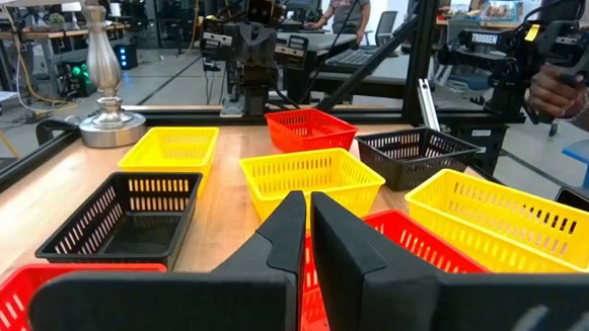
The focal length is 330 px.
What 3D move in camera directions (left/right, up/down, forward/back) takes the black basket located at (126, 228) to the position of the red basket located at (0, 314)?
a. left 1.1 cm, up 2.0 cm, back 16.4 cm
b. left 1.1 cm, down 2.0 cm, back 16.4 cm
b

Does the gripper lie to the right of the yellow basket located at (518, 231) in the frame?
a. Yes
b. No
b

Which way in the image, up or down, should the robot move the yellow basket located at (518, 231) to put it at the red basket located at (0, 314)?
a. up
b. down
b

From where the camera sits, is the red basket located at (0, 314) closer or farther than the yellow basket located at (518, 231)?
a. farther
b. closer
b

